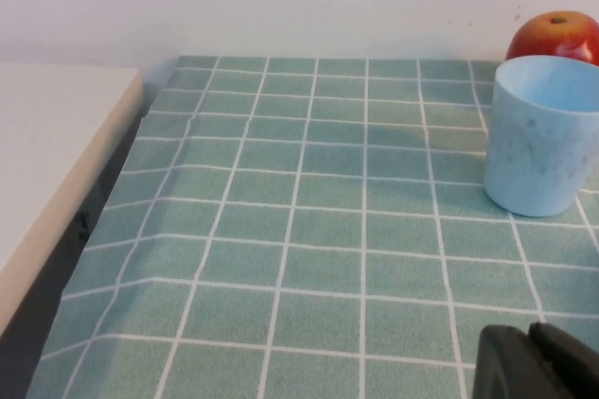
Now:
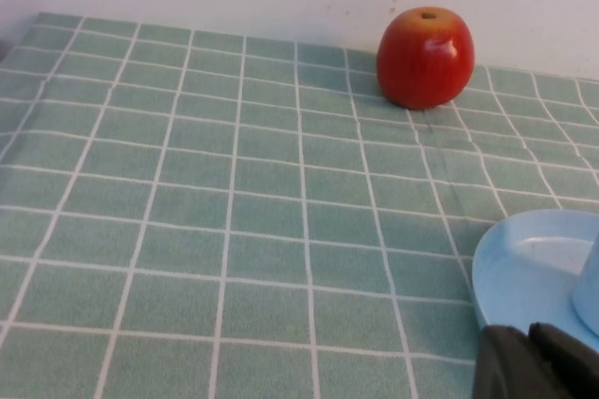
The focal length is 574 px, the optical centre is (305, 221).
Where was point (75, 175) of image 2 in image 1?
[222, 203]
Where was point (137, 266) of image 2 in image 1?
[283, 285]
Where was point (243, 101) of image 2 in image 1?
[369, 123]
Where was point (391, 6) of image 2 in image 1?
[516, 13]
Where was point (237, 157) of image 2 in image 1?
[368, 178]
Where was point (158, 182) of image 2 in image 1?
[295, 205]
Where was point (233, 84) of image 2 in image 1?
[358, 107]
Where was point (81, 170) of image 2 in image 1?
[228, 199]
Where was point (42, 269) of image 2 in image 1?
[201, 290]
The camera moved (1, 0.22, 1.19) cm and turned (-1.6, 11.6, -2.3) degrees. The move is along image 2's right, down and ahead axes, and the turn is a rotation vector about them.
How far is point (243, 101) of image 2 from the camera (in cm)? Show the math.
Match in image 1: (369, 123)
Lens distortion: small
Without the rotation = (369, 123) rotated by (1.6, -11.6, 2.3) degrees = (257, 107)
Shift in x = 257 - 243 = 14 px
Pixels from centre = 257 - 305 = -48 px
Depth = (focal length * move right - pixels from centre * move ahead) / shift = (574 * 1 - (-48) * 1.19) / 14 = (574 - (-57.12)) / 14 = 631.12 / 14 = 45.1 cm
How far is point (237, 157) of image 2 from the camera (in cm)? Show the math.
Match in image 1: (368, 178)
Lens distortion: small
Without the rotation = (368, 178) rotated by (1.6, -11.6, 2.3) degrees = (253, 162)
Shift in x = 253 - 237 = 16 px
Pixels from centre = 253 - 305 = -52 px
Depth = (focal length * move right - pixels from centre * move ahead) / shift = (574 * 1 - (-52) * 1.19) / 16 = (574 - (-61.88)) / 16 = 635.88 / 16 = 39.7 cm
